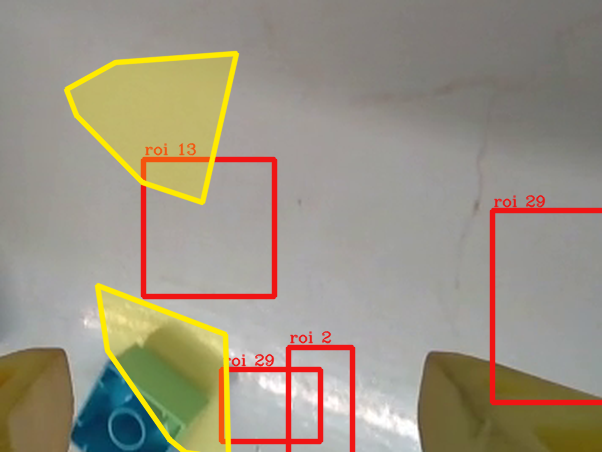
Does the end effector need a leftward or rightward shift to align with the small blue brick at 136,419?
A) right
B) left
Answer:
B
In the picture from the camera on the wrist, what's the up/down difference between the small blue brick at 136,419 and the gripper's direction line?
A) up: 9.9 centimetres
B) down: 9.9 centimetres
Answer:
B
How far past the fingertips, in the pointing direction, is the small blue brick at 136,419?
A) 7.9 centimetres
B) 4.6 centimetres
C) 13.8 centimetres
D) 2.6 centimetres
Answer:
A
